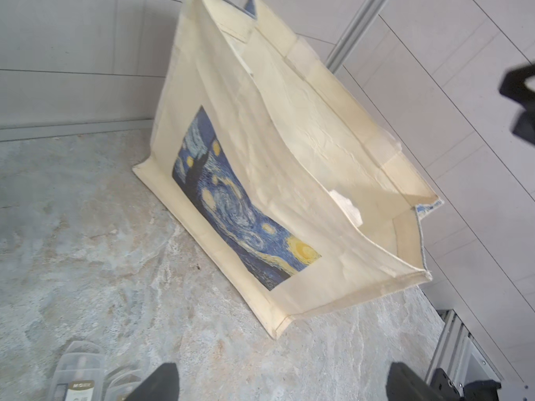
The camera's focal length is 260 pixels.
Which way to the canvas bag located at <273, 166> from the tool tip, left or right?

left

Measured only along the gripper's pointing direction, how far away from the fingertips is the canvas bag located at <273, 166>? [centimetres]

17.9

